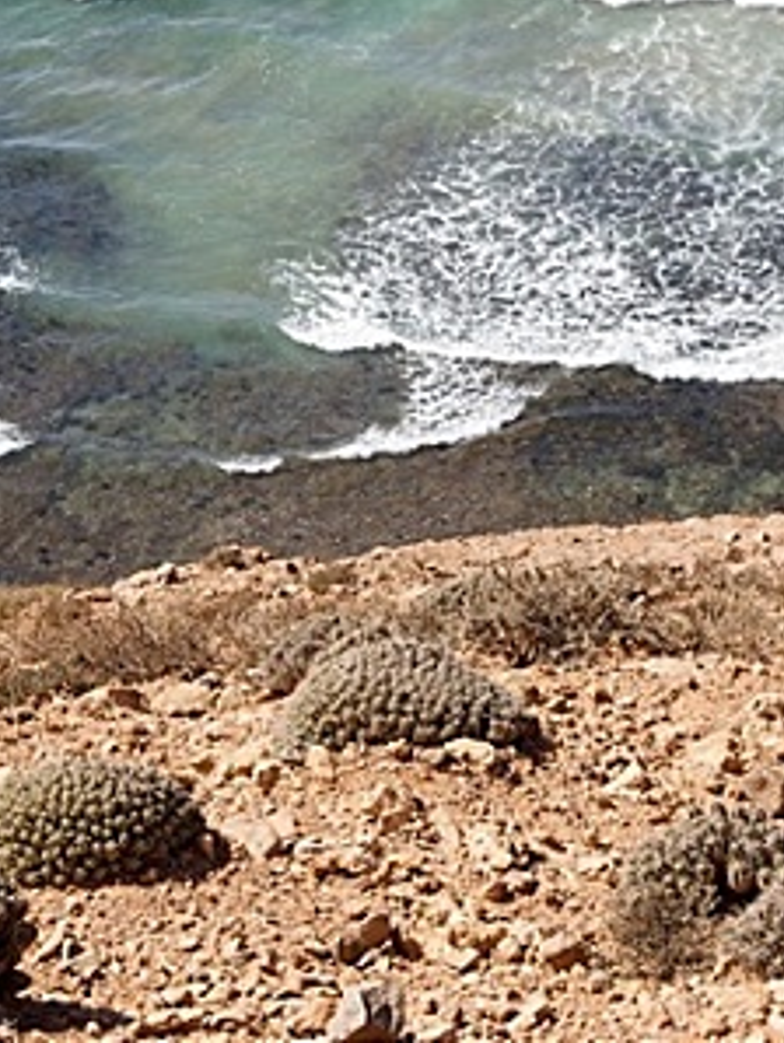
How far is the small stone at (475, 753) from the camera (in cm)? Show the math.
Edge pixels: (450, 742), (502, 768)
Real span ~ 23.9 cm
Span in the image = sqrt((502 - 450)**2 + (768 - 742)**2) = 58 px
Focal length ~ 2060 px
Depth = focal length * real span / span in the image = 2060 * 23.9 / 58 = 848.9 cm
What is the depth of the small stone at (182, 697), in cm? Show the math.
Edge pixels: (147, 700), (216, 700)
Real span ~ 33.2 cm
Span in the image = 216 - 147 = 69 px
Depth = focal length * real span / span in the image = 2060 * 33.2 / 69 = 991.2 cm
